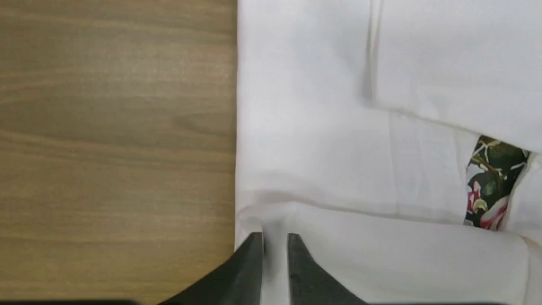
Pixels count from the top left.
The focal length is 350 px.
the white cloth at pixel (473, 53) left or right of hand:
right
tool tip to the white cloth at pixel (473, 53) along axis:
77 mm
